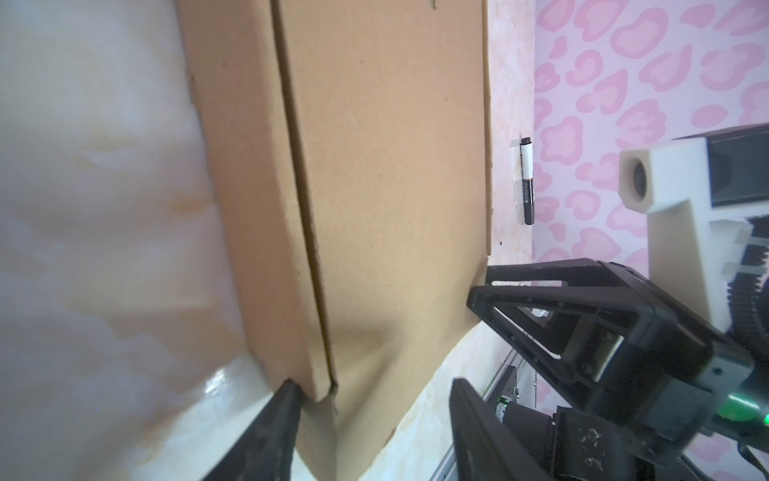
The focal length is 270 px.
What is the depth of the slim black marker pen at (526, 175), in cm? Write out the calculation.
Physical size ≈ 14.5 cm
Edge pixels: (525, 137), (529, 224)
Apparent size = √((529 − 525)² + (224 − 137)²) = 87 px
Distance from the camera = focal length × physical size / apparent size = 270 × 14.5 / 87 = 45.0 cm
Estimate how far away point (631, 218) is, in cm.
50.9
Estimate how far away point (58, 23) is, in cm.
7.2
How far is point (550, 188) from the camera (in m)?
0.585
